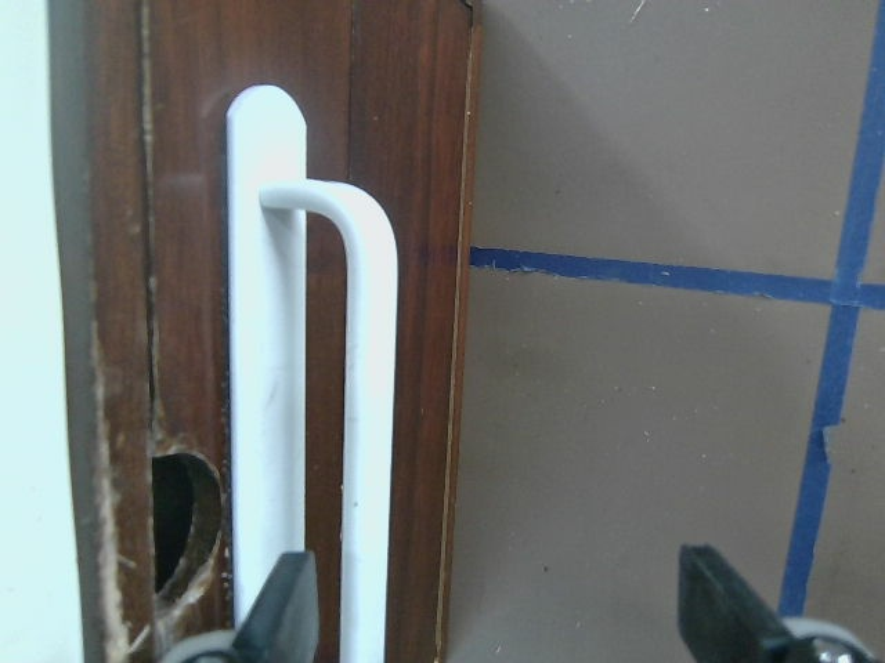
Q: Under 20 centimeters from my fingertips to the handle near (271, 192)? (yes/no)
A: Yes
